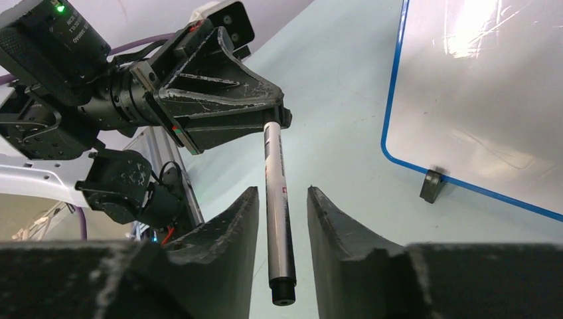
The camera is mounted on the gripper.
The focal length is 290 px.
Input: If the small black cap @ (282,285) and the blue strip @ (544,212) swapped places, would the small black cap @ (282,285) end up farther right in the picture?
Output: yes
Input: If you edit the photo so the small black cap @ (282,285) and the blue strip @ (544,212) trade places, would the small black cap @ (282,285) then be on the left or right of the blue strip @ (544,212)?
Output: right
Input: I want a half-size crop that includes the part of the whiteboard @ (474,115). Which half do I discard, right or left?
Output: left
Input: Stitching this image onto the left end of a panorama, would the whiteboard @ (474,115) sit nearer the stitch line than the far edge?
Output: yes
